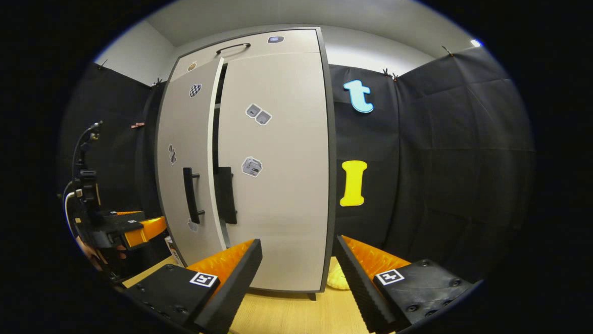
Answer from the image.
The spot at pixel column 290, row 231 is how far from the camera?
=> 34.5 cm
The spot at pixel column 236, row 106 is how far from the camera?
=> 32.8 cm
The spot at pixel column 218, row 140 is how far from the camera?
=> 32.9 cm
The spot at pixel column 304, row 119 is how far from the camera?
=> 33.2 cm
